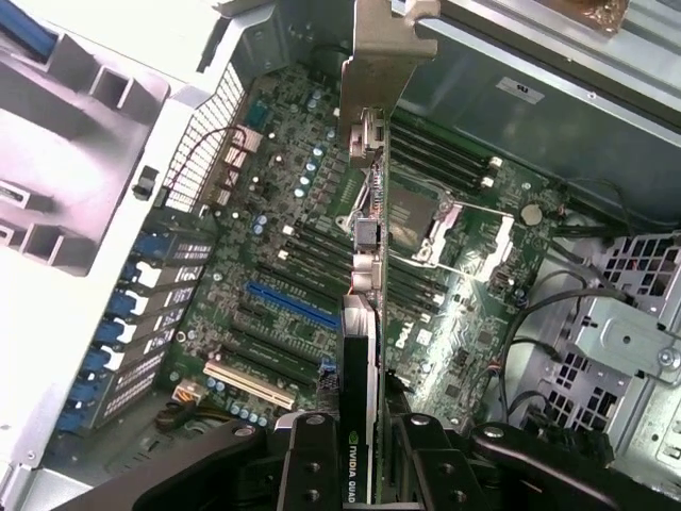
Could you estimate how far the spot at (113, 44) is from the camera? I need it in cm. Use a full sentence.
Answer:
The camera is separated from the spot at (113, 44) by 40.0 cm.
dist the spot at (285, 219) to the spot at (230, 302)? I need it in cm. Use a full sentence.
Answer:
In the real scene, the spot at (285, 219) and the spot at (230, 302) are separated by 9.2 cm, point to point.
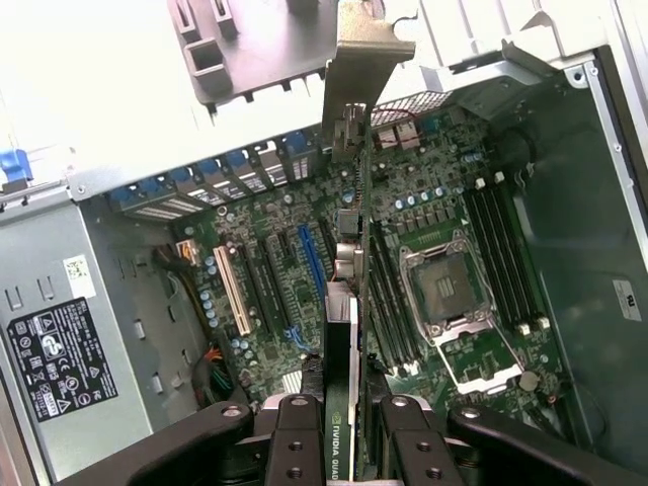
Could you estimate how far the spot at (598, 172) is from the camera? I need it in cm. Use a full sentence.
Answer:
The camera is separated from the spot at (598, 172) by 26.4 cm.
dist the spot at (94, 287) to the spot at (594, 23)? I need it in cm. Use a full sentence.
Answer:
In the real scene, the spot at (94, 287) and the spot at (594, 23) are separated by 34.7 cm, point to point.
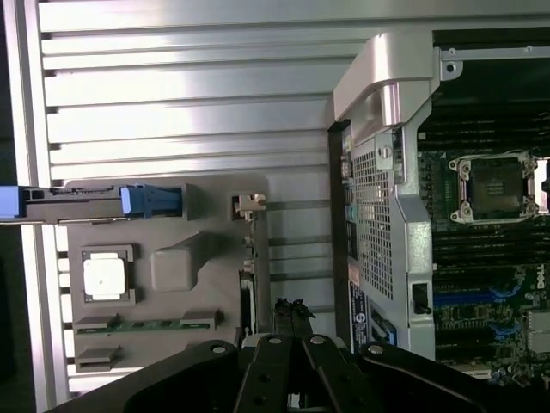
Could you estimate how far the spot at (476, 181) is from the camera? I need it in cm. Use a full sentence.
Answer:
The camera is separated from the spot at (476, 181) by 36.3 cm.
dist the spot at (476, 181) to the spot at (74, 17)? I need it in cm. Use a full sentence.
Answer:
In the real scene, the spot at (476, 181) and the spot at (74, 17) are separated by 47.5 cm, point to point.
